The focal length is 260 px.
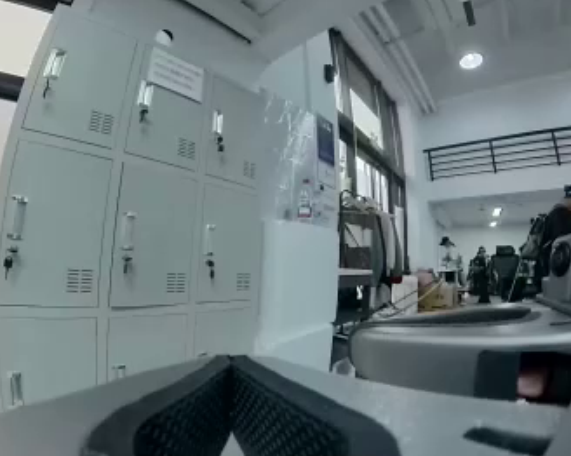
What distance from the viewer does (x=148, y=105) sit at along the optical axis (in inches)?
27.94

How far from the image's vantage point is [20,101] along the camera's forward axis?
416 millimetres

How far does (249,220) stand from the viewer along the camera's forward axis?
40.77 inches

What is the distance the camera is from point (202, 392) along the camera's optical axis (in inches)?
3.14

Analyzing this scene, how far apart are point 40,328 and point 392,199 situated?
17.157 feet

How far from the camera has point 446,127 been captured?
5865mm

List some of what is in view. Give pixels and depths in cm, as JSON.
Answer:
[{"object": "lockers", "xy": [127, 237], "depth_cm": 65.1}]

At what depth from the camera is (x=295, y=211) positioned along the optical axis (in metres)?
1.303

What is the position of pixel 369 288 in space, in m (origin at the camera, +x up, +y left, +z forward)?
(-0.469, -0.676, 2.084)

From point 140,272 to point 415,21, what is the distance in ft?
18.759

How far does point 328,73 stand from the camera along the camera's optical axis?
2617 millimetres

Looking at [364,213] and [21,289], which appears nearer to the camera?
[21,289]

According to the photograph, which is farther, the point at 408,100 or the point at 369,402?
the point at 408,100

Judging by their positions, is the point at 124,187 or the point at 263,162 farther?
the point at 263,162

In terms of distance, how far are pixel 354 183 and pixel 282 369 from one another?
3640 mm

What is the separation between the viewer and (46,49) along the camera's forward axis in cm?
45.3

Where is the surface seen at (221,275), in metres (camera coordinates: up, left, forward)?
(-0.174, 0.224, 0.914)

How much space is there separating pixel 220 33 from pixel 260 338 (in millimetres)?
1879
